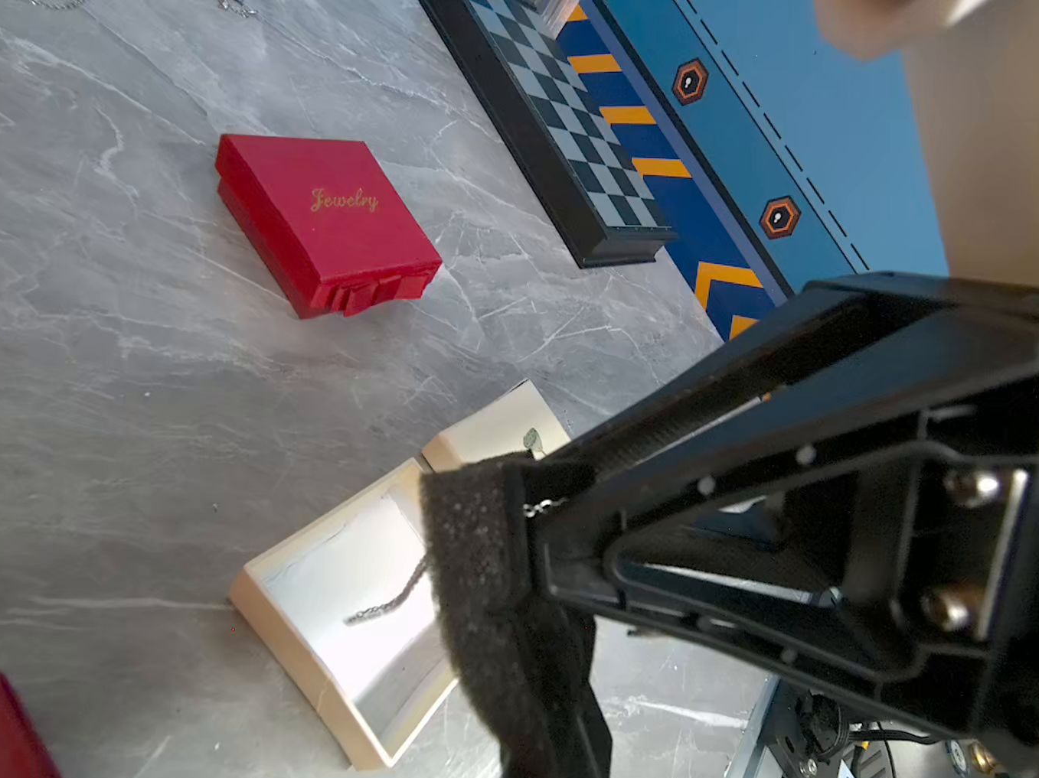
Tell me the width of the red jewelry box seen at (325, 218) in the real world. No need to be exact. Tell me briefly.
Just about 9 centimeters.
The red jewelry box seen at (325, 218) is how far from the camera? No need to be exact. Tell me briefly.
About 27 centimeters from the camera.
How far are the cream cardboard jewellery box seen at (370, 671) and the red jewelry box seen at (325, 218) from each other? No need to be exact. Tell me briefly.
21 centimeters or so.
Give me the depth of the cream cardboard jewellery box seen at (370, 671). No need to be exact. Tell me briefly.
22 centimeters from the camera.
